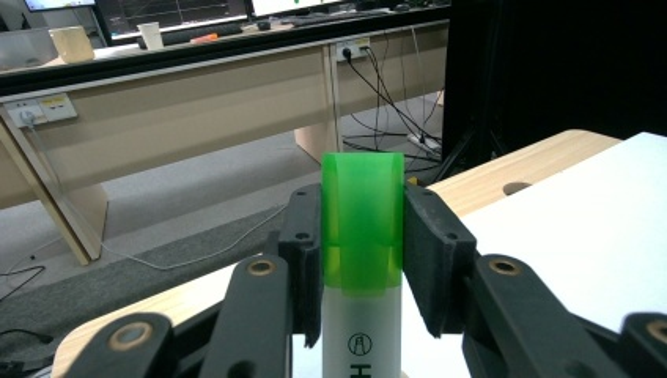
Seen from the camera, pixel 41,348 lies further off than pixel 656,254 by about 79.8 centimetres.
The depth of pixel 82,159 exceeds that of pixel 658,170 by 83.7 centimetres.
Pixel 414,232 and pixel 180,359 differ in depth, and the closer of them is pixel 180,359.
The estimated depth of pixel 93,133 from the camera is 125.6 centimetres.
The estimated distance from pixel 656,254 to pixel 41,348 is 157.2 centimetres.
